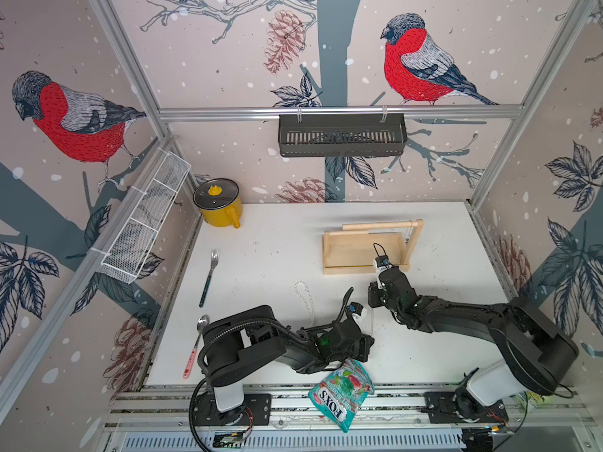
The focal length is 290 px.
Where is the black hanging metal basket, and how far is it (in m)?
(317, 135), 1.077 m
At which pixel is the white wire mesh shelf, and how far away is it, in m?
(126, 256), 0.801 m
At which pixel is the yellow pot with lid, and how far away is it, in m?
(219, 201), 1.077 m
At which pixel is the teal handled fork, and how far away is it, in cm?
(215, 253), 105.5 cm
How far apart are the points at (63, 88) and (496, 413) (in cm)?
129.1
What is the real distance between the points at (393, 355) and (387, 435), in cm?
19.8
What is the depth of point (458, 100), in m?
0.940
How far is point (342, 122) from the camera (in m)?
0.957
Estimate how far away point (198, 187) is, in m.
1.157
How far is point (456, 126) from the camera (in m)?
1.012
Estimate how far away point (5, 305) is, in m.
0.518
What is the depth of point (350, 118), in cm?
93.1
